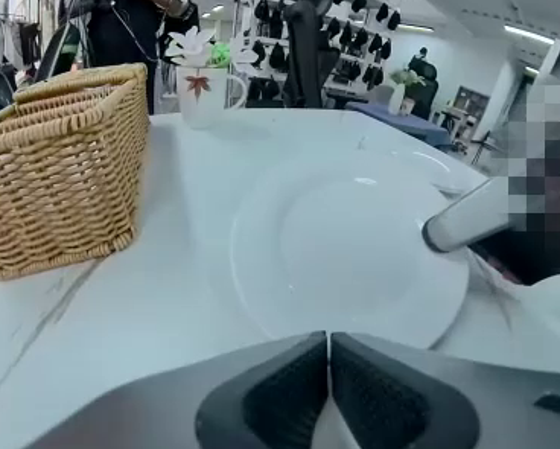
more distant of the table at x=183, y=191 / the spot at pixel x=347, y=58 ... The spot at pixel x=347, y=58
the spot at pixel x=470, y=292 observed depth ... 139 millimeters
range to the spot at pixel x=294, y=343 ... 97 millimeters
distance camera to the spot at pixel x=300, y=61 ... 642 millimeters
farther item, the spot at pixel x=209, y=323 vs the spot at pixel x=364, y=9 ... The spot at pixel x=364, y=9
